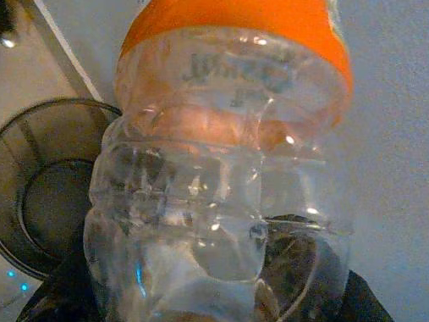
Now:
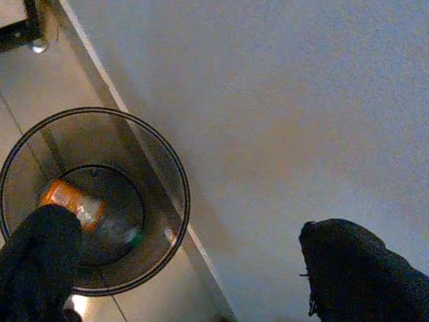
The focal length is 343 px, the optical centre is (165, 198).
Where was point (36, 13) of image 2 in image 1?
[5, 7]
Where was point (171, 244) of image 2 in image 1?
hidden
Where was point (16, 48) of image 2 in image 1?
out of view
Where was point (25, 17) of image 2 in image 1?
out of view
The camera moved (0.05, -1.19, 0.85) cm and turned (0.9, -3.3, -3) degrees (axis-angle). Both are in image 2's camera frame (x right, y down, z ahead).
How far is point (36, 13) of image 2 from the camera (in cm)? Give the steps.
Match in image 1: (5, 7)
Lens distortion: small
Without the rotation = (5, 7) rotated by (-0.9, 3.3, 3) degrees = (39, 11)
Disparity in x = 39 - 36 = 3 px, too small to triangulate
Depth ~ 67.1 cm
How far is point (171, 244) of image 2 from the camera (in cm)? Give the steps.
Match in image 1: hidden, so can't triangulate
Depth ~ 59.8 cm
